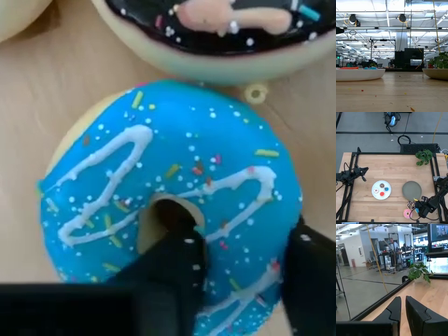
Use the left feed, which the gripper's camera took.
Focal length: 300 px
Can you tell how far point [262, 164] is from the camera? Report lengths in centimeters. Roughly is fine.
Looks like 8 cm.
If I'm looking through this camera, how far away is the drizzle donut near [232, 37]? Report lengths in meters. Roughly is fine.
0.07 m.
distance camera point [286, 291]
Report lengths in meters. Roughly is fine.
Roughly 0.08 m from the viewpoint.
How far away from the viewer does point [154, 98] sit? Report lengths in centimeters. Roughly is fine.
The camera is 8 cm from point [154, 98].
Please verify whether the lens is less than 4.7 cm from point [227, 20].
No
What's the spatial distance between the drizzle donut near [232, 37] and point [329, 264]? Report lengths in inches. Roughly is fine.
My estimate is 2 in.
